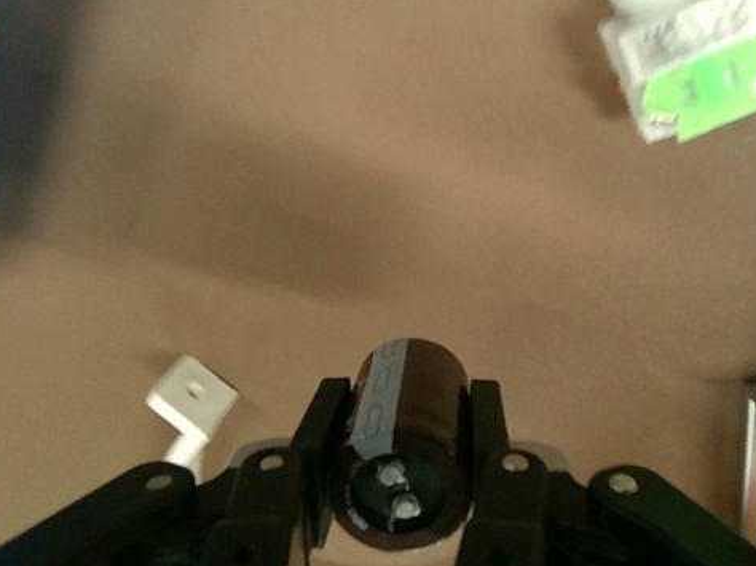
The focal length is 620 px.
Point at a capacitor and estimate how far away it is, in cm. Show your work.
Pixel: (401, 469)
Edges: (400, 340), (400, 550)
Span in the image = 550 - 340 = 210 px
Real span ≈ 4.8 cm
Depth = focal length · real span / span in the image = 620 · 4.8 / 210 = 14.2 cm
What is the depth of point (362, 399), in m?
0.142
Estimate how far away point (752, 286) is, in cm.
21.8
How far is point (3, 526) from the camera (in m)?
0.276
